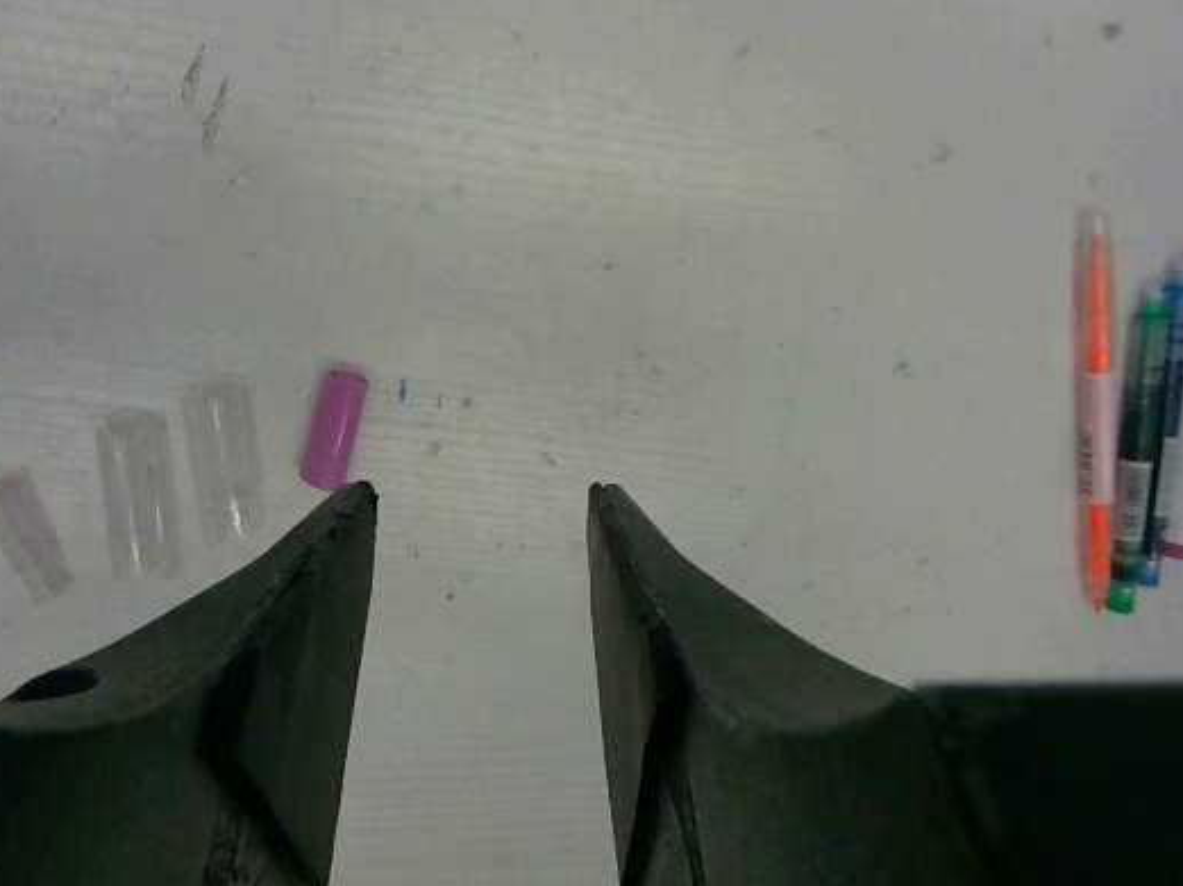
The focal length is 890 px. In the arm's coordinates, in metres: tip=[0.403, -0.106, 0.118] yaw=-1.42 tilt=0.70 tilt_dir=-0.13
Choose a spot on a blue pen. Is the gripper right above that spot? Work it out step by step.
Blue pen: at (1181, 280)
Going straight down, the gripper lands at: (424, 377)
Error right in the picture: about 0.256 m
Error up in the picture: about 0.024 m
Picture right, in the arm's axes = (cos(yaw), sin(yaw)) = (cos(-1.42), sin(-1.42)) = (0.150, -0.989)
Picture up, in the arm's axes = (-sin(yaw), cos(yaw)) = (0.989, 0.150)
Move = error right * picture right + error up * picture up = 0.256 * (0.150, -0.989) + 0.024 * (0.989, 0.150) = (0.062, -0.250) m
New position = tip + move = (0.403, -0.106) + (0.062, -0.250) = (0.465, -0.356) m
Distance to move = sqrt(0.062^2 + (-0.250)^2) = 0.258 m
Lined up (within 0.02 m)? 0.258 >= 0.02, so no
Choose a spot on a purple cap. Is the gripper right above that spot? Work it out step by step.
Purple cap: at (344, 389)
Going straight down, the gripper lands at: (424, 377)
Error right in the picture: about -0.021 m
Error up in the picture: about -0.001 m
Picture right, in the arm's axes = (cos(yaw), sin(yaw)) = (cos(-1.42), sin(-1.42)) = (0.150, -0.989)
Picture up, in the arm's axes = (-sin(yaw), cos(yaw)) = (0.989, 0.150)
Move = error right * picture right + error up * picture up = -0.021 * (0.150, -0.989) + (-0.001) * (0.989, 0.150) = (-0.004, 0.021) m
New position = tip + move = (0.403, -0.106) + (-0.004, 0.021) = (0.399, -0.085) m
Distance to move = sqrt((-0.004)^2 + 0.021^2) = 0.021 m
Lined up (within 0.02 m)? 0.021 >= 0.02, so no
